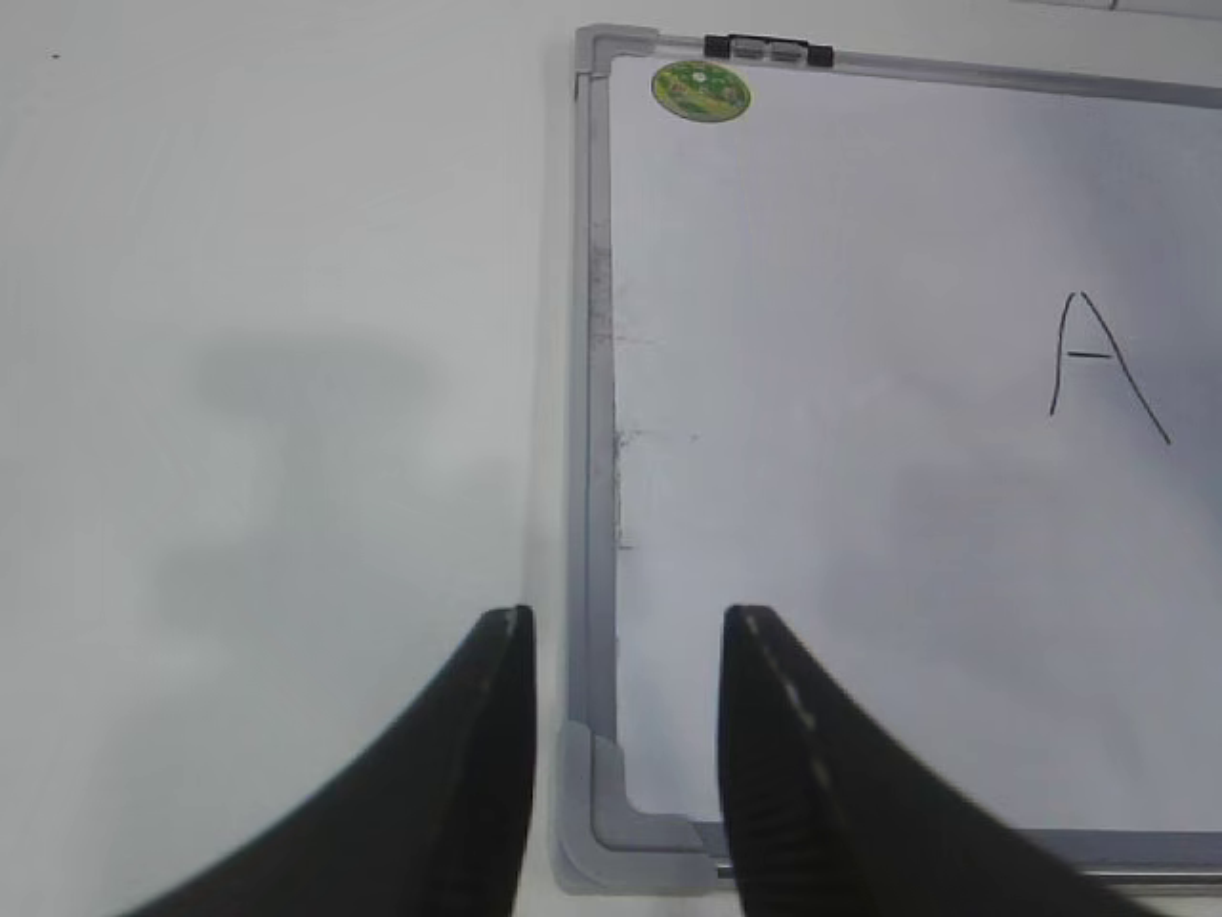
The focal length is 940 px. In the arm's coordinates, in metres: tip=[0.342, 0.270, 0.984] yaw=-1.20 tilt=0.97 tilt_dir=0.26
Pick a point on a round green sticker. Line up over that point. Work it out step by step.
Round green sticker: at (697, 90)
Spot straight below the gripper: (520, 886)
Gap right in the picture ≈ 0.066 m
Gap up in the picture ≈ 0.367 m
Picture right, in the arm's axes = (cos(yaw), sin(yaw)) = (cos(-1.20), sin(-1.20)) = (0.362, -0.932)
Picture up, in the arm's axes = (-sin(yaw), cos(yaw)) = (0.932, 0.362)
Move = gap right × picture right + gap up × picture up = 0.066 × (0.362, -0.932) + 0.367 × (0.932, 0.362) = (0.366, 0.071) m
New position = tip + move = (0.342, 0.270) + (0.366, 0.071) = (0.708, 0.341) m
Length of the move = √(0.366² + 0.071²) = 0.373 m
Lined up to begin with (within 0.02 m)? 0.373 ≥ 0.02, so no
